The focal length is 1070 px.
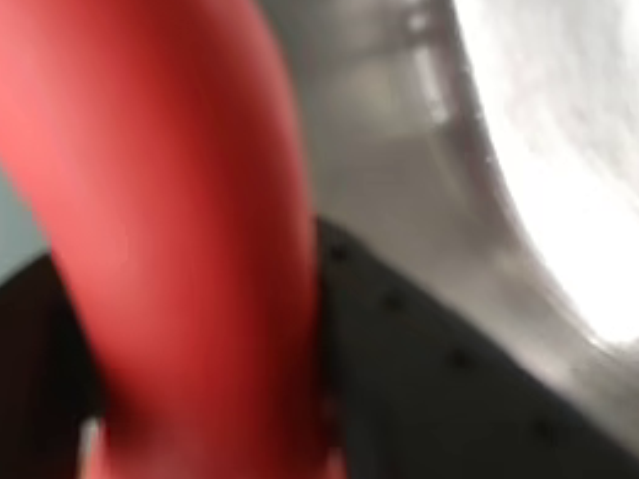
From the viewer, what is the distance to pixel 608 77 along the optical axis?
257 millimetres

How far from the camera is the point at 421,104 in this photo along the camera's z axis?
28.2 centimetres

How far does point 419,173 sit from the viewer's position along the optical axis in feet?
0.93

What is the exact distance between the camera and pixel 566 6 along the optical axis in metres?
0.26

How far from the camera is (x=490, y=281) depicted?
28.3cm

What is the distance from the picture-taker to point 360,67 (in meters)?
0.28
